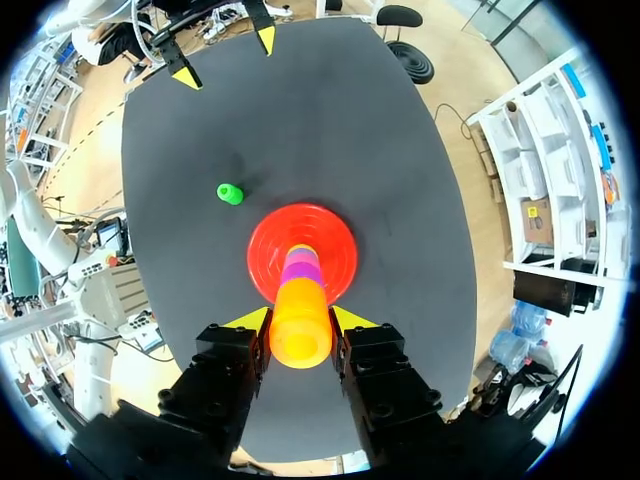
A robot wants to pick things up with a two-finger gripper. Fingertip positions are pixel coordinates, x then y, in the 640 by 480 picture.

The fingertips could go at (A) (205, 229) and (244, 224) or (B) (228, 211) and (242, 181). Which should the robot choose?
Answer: B

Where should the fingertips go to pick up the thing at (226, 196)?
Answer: [[227, 208], [239, 181]]

